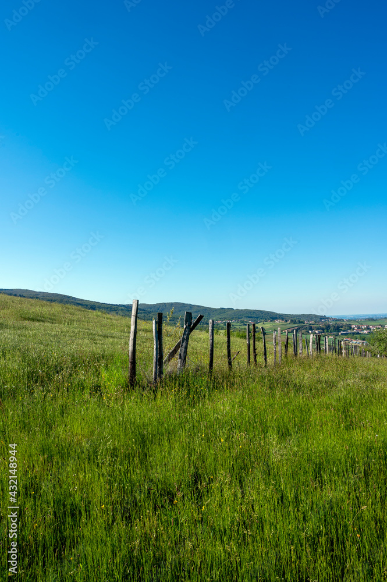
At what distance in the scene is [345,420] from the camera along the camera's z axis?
5.30m

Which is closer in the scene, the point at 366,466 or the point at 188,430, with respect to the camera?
the point at 366,466

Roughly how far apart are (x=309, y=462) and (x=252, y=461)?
74 centimetres

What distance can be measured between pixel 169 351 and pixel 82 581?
25.3 feet

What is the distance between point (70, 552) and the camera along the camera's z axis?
2.51 meters

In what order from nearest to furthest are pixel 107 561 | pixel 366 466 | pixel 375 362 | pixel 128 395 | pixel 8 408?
pixel 107 561
pixel 366 466
pixel 8 408
pixel 128 395
pixel 375 362

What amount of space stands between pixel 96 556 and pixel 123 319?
39.8 metres

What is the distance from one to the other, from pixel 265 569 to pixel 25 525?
7.49 ft

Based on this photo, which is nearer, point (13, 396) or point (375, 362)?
point (13, 396)

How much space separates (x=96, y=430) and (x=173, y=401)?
2.03m

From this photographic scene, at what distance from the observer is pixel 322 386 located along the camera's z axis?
28.3 feet

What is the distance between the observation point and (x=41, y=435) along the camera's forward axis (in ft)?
14.1

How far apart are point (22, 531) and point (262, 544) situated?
89.9 inches

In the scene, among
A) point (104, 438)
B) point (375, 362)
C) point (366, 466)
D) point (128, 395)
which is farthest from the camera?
point (375, 362)

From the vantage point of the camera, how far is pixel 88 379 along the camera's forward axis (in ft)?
25.0

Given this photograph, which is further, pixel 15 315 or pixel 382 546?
pixel 15 315

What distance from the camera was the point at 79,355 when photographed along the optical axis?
10086 mm

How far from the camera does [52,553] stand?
7.98 feet

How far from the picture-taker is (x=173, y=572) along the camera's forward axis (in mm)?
2262

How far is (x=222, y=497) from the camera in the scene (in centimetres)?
306

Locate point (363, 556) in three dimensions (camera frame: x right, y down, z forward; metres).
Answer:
(1.46, 2.28, 2.40)

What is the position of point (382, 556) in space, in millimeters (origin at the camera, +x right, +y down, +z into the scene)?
(1571, 2213, 2332)

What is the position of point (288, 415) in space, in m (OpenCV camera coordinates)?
(1.86, 2.43, 5.47)
